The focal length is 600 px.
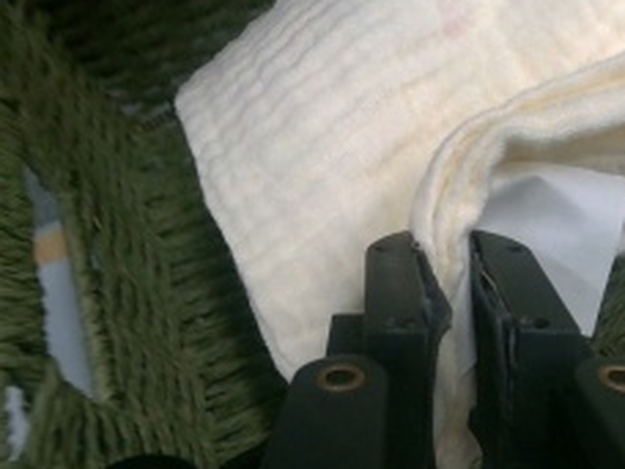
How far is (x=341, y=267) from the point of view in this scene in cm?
13.1

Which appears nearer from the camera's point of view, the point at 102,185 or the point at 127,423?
the point at 127,423

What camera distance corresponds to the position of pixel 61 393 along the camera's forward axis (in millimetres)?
127

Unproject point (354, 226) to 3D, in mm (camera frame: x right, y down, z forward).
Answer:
(10, -2, 134)

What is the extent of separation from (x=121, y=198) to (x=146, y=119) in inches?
2.83

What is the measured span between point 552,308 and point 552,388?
1.1 cm

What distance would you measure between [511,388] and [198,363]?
0.560 feet

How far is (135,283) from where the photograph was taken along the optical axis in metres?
0.212

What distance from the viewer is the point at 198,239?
25.7 cm

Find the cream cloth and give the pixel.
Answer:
(524,69)

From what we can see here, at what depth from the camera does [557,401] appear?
0.068 metres

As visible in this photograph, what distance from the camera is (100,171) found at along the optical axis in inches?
9.19

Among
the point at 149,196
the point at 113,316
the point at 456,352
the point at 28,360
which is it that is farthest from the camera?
the point at 149,196

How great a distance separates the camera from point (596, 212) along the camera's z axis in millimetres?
119

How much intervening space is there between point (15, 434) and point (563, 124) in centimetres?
11.4

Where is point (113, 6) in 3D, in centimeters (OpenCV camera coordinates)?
(-7.8, -9.1, 25.3)

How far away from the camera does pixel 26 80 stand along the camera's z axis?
201 mm

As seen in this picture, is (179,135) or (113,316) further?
(179,135)
